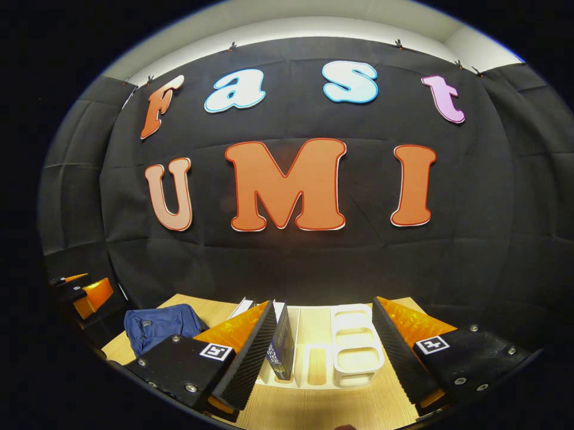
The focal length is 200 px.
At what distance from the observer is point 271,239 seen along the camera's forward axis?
0.693 metres

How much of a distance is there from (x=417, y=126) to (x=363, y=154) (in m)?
0.281

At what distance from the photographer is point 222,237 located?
728 mm

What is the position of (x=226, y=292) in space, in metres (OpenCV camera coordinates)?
(-0.276, 0.376, 0.764)

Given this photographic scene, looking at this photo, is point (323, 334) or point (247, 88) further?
point (247, 88)

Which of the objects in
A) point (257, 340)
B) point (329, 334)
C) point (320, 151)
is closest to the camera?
point (257, 340)

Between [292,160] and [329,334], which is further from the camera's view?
[292,160]

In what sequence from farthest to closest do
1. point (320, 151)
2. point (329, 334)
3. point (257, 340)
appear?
point (320, 151)
point (329, 334)
point (257, 340)

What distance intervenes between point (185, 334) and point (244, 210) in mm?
543

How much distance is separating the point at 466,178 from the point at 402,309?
827 millimetres

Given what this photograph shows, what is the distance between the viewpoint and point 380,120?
580mm

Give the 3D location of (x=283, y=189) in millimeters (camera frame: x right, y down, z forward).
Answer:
(-14, -98, 661)

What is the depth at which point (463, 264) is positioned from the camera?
59.0 centimetres

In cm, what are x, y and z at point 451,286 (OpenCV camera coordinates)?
(75.8, 39.1, 61.4)

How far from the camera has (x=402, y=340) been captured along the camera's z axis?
69mm

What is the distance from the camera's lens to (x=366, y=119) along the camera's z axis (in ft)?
1.931

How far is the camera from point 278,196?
66.6 cm

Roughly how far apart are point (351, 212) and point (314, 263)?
245 mm

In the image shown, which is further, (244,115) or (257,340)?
(244,115)

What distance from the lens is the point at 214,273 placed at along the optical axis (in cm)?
75.6

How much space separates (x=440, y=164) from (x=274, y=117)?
67.3 cm

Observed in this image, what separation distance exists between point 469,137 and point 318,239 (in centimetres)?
85.1

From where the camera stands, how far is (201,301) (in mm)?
754
